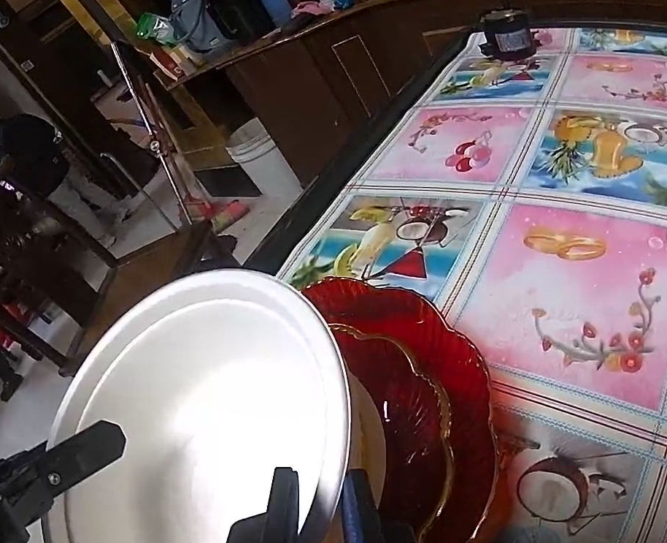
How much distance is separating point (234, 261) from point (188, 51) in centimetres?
105.5

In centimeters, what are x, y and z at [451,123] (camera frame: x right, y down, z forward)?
(11.5, -15.0, 41.9)

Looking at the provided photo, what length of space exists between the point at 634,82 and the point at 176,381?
482mm

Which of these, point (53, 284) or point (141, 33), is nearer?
point (53, 284)

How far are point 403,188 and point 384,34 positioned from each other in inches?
48.08

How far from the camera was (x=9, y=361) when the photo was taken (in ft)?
8.65

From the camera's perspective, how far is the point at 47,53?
2852 millimetres

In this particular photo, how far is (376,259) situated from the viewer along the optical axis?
1.055 feet

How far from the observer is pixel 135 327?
191mm

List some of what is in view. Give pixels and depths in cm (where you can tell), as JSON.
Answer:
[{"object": "cream plate", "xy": [370, 447]}, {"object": "red plates", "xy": [432, 389], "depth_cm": 19.4}]

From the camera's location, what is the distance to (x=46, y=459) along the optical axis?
141mm

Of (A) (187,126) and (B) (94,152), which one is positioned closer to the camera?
(A) (187,126)

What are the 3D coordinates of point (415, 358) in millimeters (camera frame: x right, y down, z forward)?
(40, 41, 210)

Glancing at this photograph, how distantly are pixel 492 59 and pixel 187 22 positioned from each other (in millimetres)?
1467

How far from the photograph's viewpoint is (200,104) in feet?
6.49

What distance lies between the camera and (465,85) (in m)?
0.47

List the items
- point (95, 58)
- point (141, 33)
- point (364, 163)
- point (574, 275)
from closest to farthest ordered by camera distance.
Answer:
1. point (574, 275)
2. point (364, 163)
3. point (141, 33)
4. point (95, 58)

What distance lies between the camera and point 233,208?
2.31m
